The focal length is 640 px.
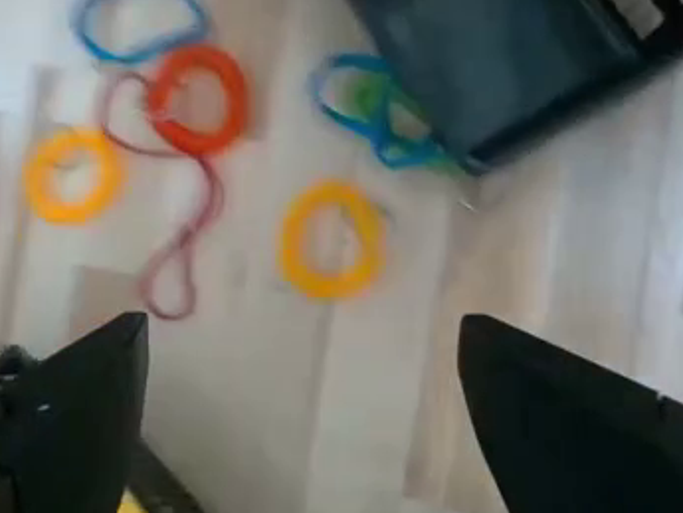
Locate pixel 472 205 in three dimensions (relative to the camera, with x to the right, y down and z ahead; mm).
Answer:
(55, -22, 287)

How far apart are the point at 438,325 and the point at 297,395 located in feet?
0.233

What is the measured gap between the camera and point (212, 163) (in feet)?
1.002

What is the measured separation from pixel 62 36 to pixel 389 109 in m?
0.178

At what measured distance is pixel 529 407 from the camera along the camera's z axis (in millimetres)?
88

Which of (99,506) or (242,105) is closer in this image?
(99,506)

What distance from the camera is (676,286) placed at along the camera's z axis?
27.5 centimetres

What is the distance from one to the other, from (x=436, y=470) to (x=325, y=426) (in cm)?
5.1

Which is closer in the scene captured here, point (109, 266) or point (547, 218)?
point (547, 218)

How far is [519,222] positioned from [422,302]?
0.172ft

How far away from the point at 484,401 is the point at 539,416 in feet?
0.047

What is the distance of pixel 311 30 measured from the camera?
29.8cm

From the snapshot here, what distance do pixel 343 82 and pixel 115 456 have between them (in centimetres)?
23.7

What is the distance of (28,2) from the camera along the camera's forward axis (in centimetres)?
32.2

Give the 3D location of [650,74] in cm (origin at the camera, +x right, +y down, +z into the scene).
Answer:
(11.6, -7.0, 26.0)

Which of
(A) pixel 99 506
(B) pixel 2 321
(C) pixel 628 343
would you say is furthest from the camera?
(B) pixel 2 321

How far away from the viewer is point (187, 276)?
12.11 inches

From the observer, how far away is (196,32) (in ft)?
1.006

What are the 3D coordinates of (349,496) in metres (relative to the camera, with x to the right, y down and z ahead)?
(0.002, 0.107, 0.295)

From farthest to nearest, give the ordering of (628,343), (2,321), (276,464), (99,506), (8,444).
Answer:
(2,321) > (276,464) > (628,343) > (99,506) > (8,444)

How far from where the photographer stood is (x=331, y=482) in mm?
296

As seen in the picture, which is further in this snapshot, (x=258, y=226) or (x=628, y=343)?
(x=258, y=226)

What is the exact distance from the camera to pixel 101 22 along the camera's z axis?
1.033 ft
